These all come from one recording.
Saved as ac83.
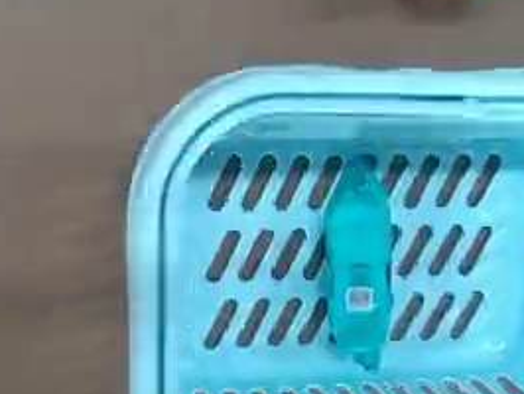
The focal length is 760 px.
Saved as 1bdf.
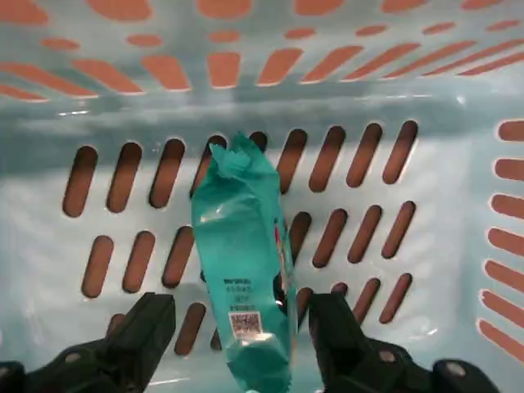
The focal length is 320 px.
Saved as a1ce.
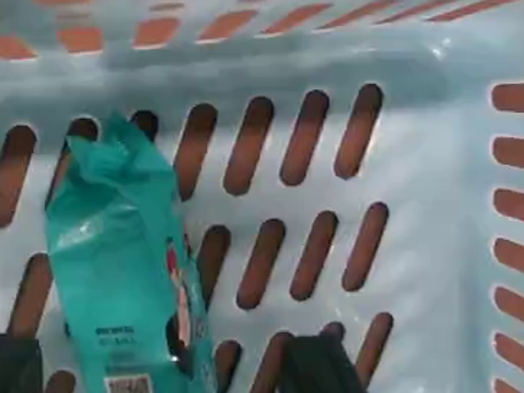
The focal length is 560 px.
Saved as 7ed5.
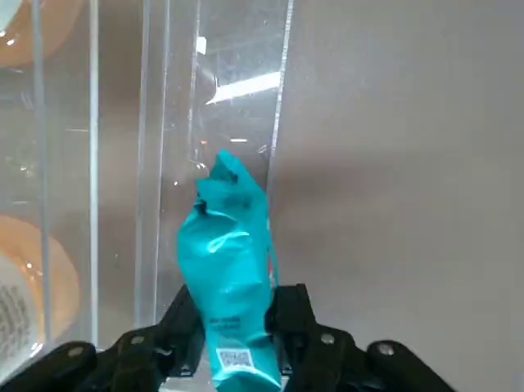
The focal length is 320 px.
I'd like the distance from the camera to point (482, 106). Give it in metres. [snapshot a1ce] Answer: approximately 0.213 meters
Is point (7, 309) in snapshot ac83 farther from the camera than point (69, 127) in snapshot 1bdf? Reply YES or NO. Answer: YES
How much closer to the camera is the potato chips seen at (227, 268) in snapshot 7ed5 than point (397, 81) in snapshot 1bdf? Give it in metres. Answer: 0.048 meters
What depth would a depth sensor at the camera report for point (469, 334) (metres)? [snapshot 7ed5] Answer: approximately 0.222 meters
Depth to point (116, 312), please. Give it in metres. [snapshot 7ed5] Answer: approximately 0.228 meters
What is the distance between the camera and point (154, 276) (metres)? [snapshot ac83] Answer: approximately 0.306 meters
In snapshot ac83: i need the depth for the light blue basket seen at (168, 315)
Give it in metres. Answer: approximately 0.313 meters
